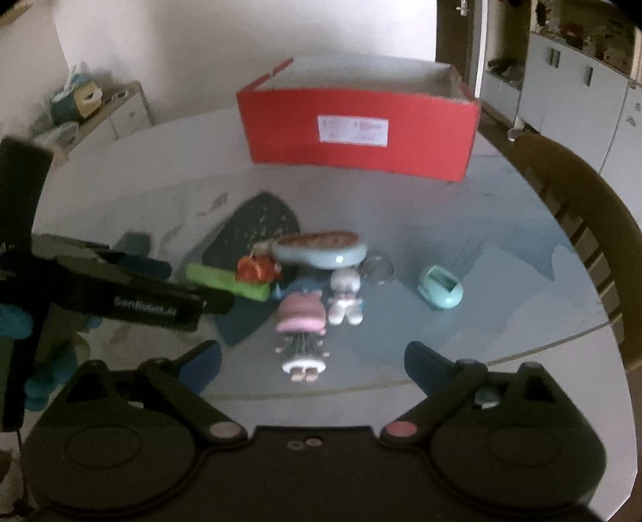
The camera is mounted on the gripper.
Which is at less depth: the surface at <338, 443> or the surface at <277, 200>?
surface at <338, 443>
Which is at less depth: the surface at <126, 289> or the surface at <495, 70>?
surface at <126, 289>
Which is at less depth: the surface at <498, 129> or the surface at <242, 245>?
surface at <242, 245>
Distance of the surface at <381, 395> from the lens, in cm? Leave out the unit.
18.0
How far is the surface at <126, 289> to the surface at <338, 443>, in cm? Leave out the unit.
11.6
